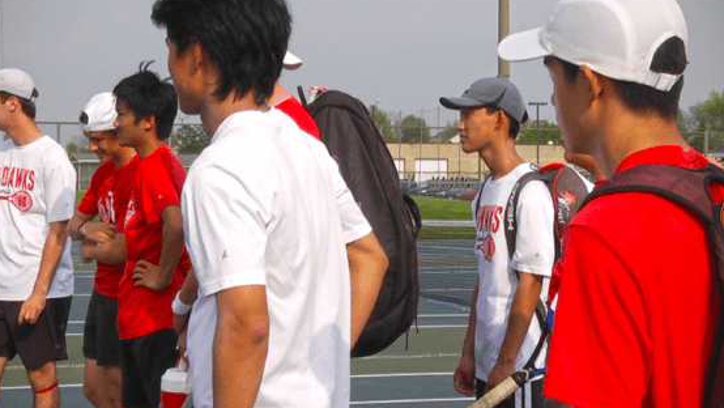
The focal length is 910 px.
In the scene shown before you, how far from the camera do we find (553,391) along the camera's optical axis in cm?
148

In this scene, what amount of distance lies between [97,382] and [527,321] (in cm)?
248

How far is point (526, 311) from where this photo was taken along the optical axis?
3639mm

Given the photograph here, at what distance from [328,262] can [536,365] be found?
1.70 meters

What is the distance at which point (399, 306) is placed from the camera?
288 centimetres

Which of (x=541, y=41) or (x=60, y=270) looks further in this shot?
(x=60, y=270)

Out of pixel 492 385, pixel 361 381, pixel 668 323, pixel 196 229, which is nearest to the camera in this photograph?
pixel 668 323

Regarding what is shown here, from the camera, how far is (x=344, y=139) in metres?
2.89

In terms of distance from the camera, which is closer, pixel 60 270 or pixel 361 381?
pixel 60 270

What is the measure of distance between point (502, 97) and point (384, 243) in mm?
1600

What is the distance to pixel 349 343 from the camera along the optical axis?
2380mm

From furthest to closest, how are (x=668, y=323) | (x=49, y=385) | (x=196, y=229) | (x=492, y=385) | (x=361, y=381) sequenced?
(x=361, y=381) > (x=49, y=385) > (x=492, y=385) > (x=196, y=229) > (x=668, y=323)

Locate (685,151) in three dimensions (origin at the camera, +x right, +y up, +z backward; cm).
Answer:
(59, 10, -168)

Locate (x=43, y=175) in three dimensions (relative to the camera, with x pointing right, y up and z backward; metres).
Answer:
(-1.78, 0.16, -5.08)

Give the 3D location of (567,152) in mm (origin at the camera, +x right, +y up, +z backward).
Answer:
(464, 116, -2070)

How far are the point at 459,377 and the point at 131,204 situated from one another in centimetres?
172

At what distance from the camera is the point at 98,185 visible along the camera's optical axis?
5.19 metres

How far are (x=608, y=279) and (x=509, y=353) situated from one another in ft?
7.31

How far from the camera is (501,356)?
365 centimetres

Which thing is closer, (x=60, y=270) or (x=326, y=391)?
(x=326, y=391)

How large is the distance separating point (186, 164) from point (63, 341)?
20.6 metres

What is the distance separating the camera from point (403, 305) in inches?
114

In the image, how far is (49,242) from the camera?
5.00m
